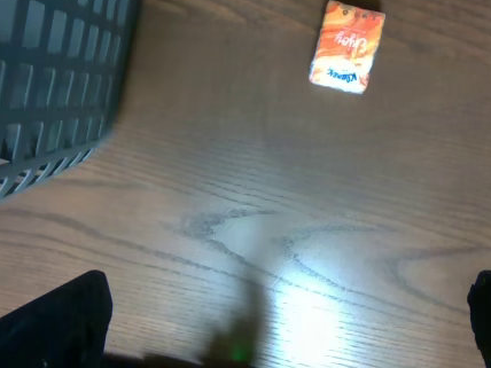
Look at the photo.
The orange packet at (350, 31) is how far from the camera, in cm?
33.4 cm
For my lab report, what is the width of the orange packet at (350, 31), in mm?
51 mm
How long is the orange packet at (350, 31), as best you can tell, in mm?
73 mm
